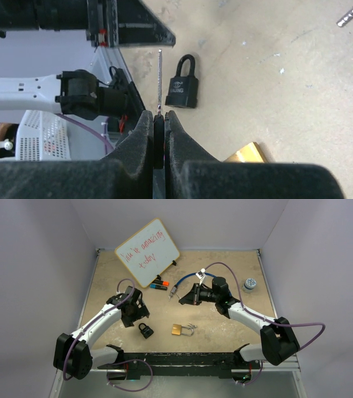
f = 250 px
depth diff the spot at column 129, row 113 - the black padlock at column 183, row 86: 5.9 inches
the spot at column 292, row 134 camera depth: 11.0 inches
camera depth of the spot at column 339, row 24: 10.1 inches
